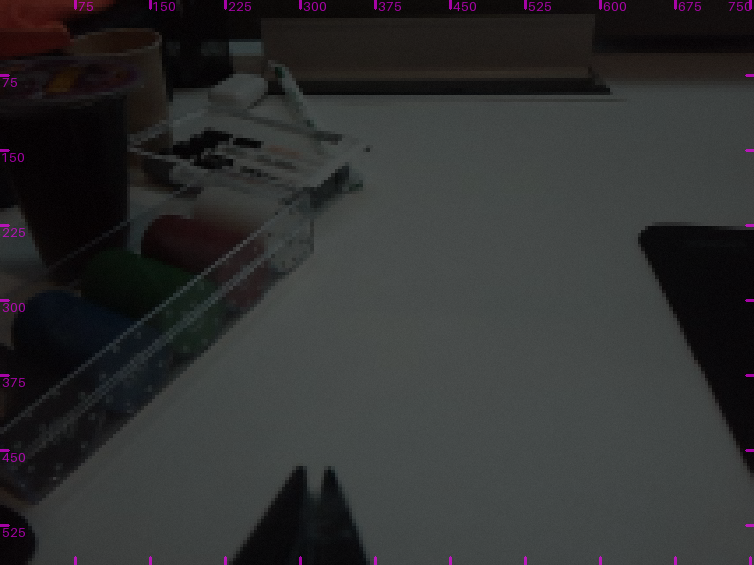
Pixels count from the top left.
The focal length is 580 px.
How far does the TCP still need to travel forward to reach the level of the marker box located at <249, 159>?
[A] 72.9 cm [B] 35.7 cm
B

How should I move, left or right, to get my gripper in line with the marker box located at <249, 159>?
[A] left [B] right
A

